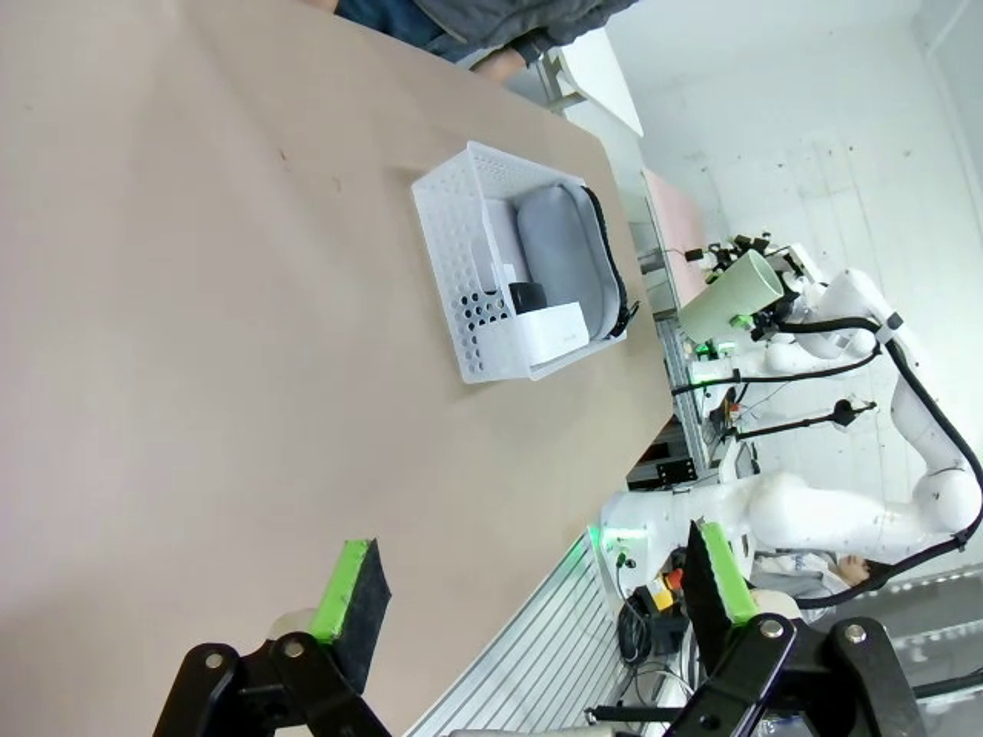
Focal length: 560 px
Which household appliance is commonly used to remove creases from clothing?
A clothes iron
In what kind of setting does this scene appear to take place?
A robotics laboratory or workshop
Estimate depth: the grey pouch at column 556, row 254. Report lengths in centimeters.
The estimated depth of the grey pouch at column 556, row 254 from the camera is 63.2 centimetres.
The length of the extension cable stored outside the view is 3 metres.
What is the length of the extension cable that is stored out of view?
The extension cable is 3 metres long.
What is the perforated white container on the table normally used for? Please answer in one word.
Storage
Quick check: width of the grey pouch at column 556, row 254 (centimeters)?
The span of the grey pouch at column 556, row 254 from edge to edge is 9.8 centimetres.
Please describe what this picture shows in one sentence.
A gripper with green-edged fingers faces a brown table bearing a white basket of items, with white robotic arms and people in the background.
